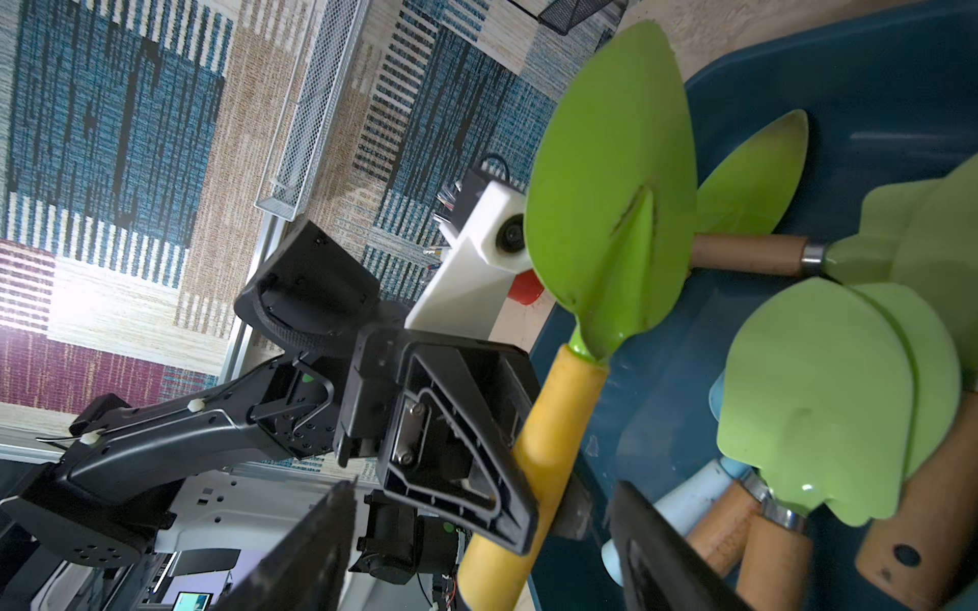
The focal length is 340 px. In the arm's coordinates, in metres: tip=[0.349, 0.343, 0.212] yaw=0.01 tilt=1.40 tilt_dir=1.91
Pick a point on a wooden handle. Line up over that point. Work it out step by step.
Wooden handle: at (772, 580)
Where the gripper would land: (843, 561)
Offset right in the image ≈ -0.020 m
Offset up in the image ≈ -0.007 m
Image right, in the arm's axes = (cos(yaw), sin(yaw)) = (cos(0.01), sin(0.01)) = (1.000, 0.010)
Image up, in the arm's axes = (-sin(yaw), cos(yaw)) = (-0.010, 1.000)
Move = offset right × image right + offset up × image up = -0.020 × (1.000, 0.010) + (-0.007) × (-0.010, 1.000) = (-0.020, -0.007) m
Goal = tip + move = (0.349, 0.343) + (-0.020, -0.007) = (0.329, 0.336) m
Distance to move = √((-0.020)² + (-0.007)²) = 0.021 m
Lined up already (within 0.02 m)? 0.021 ≥ 0.02, so no
